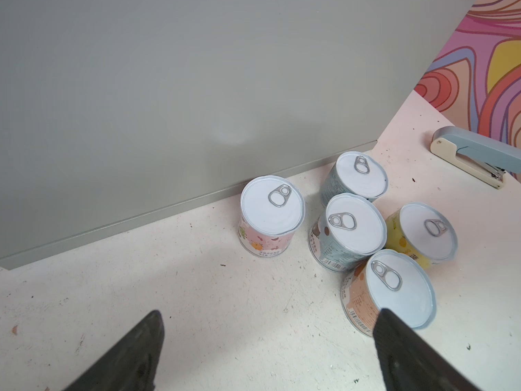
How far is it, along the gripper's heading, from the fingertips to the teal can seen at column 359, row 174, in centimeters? Approx. 22.7 centimeters.
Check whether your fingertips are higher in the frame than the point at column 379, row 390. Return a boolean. True.
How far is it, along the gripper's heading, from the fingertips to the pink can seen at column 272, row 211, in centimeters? Approx. 15.9 centimeters.
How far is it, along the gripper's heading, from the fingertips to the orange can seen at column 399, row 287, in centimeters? Approx. 10.7 centimeters.
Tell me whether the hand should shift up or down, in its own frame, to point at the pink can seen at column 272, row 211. For pointing at the pink can seen at column 272, row 211, the required vertical shift in the gripper's own frame is down.
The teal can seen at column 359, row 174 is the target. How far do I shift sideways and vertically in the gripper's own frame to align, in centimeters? The in-plane displacement from the gripper axis to the teal can seen at column 359, row 174 amounts to 12.7 centimeters to the right and 3.2 centimeters down.
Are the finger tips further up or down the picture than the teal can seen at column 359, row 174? In the picture, the finger tips appear further down.
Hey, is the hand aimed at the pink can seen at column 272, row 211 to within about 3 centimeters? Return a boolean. False
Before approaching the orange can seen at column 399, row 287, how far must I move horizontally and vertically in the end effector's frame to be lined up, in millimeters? To center the orange can seen at column 399, row 287 on the tool axis, the gripper moves 135 millimeters to the right and 98 millimeters down.
